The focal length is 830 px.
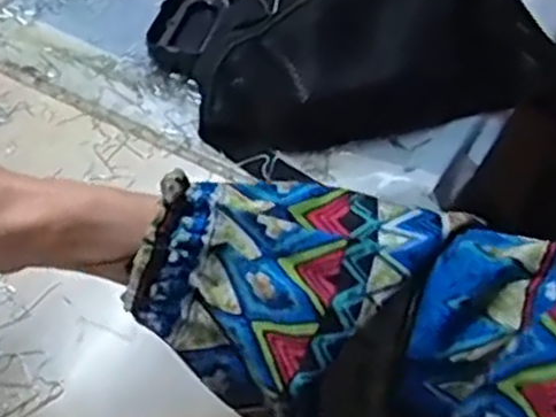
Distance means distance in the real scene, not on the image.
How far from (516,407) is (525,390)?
1.1cm

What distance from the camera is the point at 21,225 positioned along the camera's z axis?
347mm

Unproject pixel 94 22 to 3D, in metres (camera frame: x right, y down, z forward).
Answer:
(-0.155, -0.157, 0.676)

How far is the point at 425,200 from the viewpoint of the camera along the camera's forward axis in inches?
22.30

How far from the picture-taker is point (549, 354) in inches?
13.37

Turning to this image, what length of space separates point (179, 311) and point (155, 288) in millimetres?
16

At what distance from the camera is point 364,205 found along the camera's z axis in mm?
373

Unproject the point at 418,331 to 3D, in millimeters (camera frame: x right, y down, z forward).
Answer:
(58, 51, 361)

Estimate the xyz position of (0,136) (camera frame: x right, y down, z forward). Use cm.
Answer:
(-20.3, -5.3, 58.5)

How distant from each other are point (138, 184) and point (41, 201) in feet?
0.714

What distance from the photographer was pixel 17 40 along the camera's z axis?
64.8cm

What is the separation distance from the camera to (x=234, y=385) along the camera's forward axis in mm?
385

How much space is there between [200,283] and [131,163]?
0.236m

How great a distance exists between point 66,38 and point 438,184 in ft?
1.047

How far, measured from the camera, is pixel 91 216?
0.352 m

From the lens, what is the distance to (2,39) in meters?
0.649

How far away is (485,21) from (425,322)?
298mm

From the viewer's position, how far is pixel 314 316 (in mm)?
346
